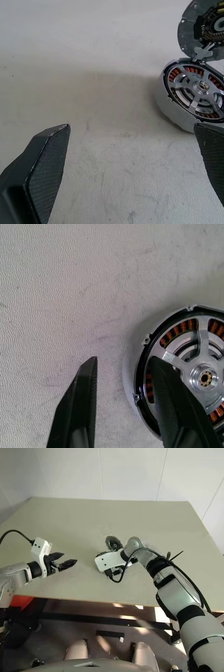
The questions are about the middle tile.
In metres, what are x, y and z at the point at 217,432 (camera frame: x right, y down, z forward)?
(0.066, 0.060, 0.117)

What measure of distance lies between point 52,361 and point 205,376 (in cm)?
9.9

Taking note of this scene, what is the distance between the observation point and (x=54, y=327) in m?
0.123

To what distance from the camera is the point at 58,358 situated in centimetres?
12.6

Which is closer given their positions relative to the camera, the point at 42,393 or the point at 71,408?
the point at 71,408

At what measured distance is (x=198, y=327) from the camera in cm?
12.3

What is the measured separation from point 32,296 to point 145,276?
0.271ft

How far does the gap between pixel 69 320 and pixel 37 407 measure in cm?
6.4

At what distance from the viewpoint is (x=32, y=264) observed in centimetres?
11.5

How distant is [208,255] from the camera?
161 mm

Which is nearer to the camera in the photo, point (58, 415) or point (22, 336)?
point (58, 415)

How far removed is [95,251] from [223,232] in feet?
0.393

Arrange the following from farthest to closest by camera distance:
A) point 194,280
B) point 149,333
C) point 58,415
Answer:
1. point 194,280
2. point 149,333
3. point 58,415

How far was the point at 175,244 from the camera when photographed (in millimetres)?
148

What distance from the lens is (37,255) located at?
11.5 cm

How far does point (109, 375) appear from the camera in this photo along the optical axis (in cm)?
14.0

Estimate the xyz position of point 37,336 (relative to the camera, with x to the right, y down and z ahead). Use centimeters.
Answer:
(-4.9, 0.0, 12.0)

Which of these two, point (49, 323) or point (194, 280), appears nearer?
point (49, 323)

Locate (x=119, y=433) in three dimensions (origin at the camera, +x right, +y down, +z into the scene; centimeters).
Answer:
(0.6, 7.8, 14.7)

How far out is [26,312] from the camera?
116 mm

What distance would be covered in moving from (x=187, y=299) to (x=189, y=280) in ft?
0.052

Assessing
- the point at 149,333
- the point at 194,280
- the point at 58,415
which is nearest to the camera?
the point at 58,415

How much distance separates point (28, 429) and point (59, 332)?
0.230 ft
